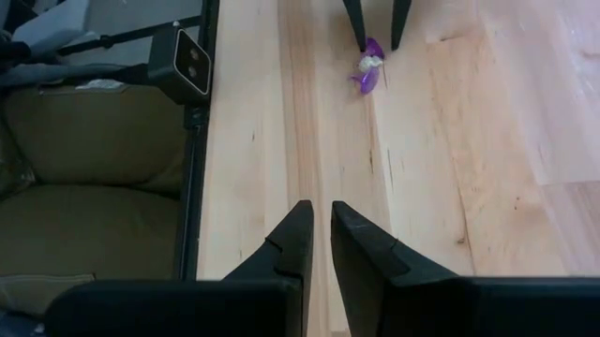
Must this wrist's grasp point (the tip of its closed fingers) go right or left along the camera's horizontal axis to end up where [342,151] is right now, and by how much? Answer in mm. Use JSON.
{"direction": "right", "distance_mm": 22}

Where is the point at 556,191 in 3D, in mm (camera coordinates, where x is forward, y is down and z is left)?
(182, 14, -155)

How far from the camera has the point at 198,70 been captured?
0.837 ft

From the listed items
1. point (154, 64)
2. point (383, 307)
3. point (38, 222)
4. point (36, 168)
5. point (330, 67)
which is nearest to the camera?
point (383, 307)

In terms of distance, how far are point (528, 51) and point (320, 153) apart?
0.165 meters

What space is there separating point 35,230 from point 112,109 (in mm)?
235

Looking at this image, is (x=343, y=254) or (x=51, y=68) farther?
(x=51, y=68)

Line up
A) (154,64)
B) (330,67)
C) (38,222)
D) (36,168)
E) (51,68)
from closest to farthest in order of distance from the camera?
(154,64) < (330,67) < (38,222) < (36,168) < (51,68)

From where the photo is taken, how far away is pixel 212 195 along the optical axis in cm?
24.1

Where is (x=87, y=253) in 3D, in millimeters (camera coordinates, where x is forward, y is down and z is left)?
(478, 135, 332)

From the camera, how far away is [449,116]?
21.4 cm

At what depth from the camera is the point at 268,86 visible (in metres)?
0.264

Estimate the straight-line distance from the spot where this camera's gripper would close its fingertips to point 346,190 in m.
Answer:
0.108

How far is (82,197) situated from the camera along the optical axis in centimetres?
53.1

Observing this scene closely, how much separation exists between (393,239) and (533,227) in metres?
0.155

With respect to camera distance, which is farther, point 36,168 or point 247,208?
point 36,168

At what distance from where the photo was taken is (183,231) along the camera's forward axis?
23.3cm

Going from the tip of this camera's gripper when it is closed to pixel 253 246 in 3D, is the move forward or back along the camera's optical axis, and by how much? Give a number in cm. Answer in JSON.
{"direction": "forward", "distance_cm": 10.9}

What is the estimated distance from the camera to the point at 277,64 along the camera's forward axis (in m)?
0.270

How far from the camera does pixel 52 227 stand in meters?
0.496

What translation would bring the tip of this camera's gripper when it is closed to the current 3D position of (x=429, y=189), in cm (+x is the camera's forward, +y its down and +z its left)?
(9.2, -0.4, -7.6)

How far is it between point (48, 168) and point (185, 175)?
0.481 metres

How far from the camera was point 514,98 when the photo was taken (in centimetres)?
20.7

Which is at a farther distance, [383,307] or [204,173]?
[204,173]

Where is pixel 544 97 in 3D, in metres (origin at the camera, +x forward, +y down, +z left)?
(0.202, -0.047, -0.165)

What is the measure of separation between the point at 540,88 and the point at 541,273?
12.2 cm

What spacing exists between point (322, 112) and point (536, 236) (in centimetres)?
16.0
